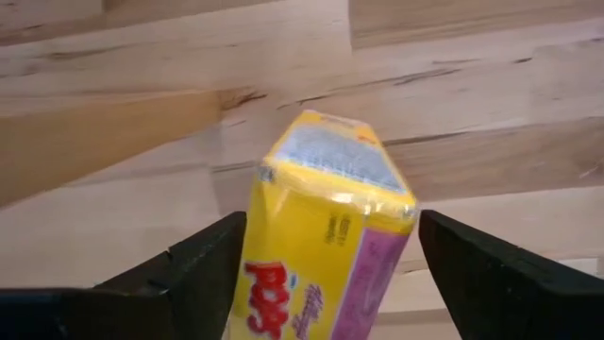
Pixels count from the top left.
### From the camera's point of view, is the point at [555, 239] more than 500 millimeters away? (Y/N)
N

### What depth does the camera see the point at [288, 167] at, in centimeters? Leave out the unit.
7.6

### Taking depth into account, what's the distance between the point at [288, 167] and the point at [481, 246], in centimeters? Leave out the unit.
5.2

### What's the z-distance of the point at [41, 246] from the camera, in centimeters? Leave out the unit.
23.2

